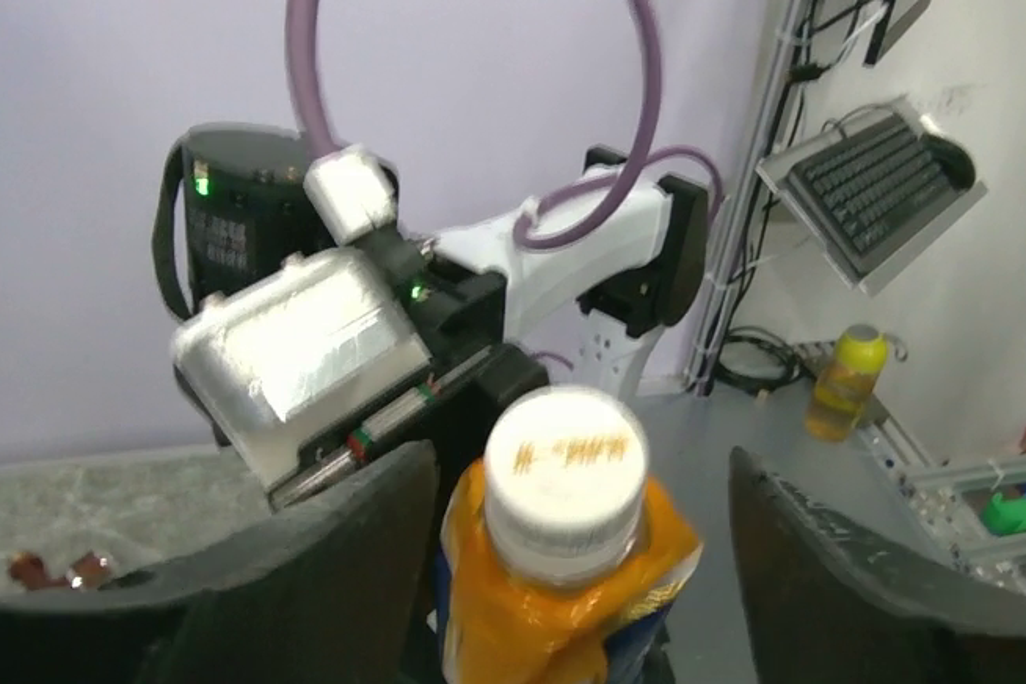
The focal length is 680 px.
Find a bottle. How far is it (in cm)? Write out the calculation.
Pixel: (843, 388)
Edge pixels: (826, 366), (869, 397)
Size in the image = √((869 − 826)² + (397 − 366)²) = 53 px
True size ≈ 7.3 cm
Distance = focal length × true size / size in the image = 680 × 7.3 / 53 = 93.7 cm
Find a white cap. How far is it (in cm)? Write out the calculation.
Pixel: (567, 447)
Edge pixels: (566, 386), (566, 582)
Size in the image = 582 − 386 = 196 px
True size ≈ 3.7 cm
Distance = focal length × true size / size in the image = 680 × 3.7 / 196 = 12.8 cm
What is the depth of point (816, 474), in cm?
92.3
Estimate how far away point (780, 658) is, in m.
0.100
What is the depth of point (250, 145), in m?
0.223
